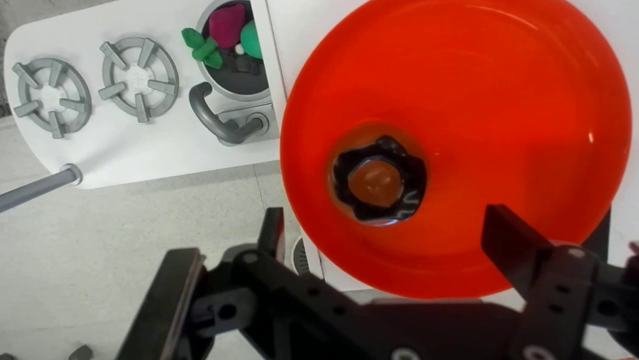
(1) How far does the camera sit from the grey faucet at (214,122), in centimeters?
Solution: 46 centimeters
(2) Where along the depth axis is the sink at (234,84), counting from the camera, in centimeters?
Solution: 63 centimeters
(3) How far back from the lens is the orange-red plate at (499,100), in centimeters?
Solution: 21 centimeters
